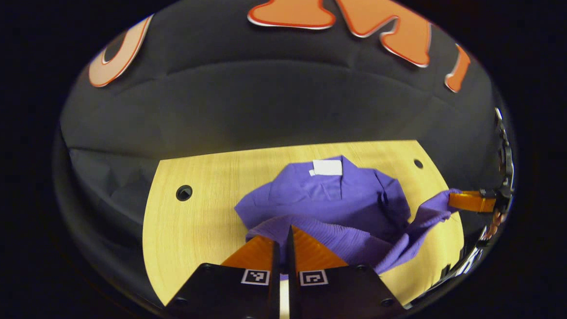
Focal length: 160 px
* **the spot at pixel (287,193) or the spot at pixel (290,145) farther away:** The spot at pixel (290,145)
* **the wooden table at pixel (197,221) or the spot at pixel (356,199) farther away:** The spot at pixel (356,199)
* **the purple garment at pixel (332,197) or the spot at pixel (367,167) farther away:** The spot at pixel (367,167)
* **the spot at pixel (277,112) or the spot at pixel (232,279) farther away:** The spot at pixel (277,112)
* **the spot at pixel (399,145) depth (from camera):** 55.3 cm
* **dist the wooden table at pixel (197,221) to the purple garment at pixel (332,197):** 37.2 cm
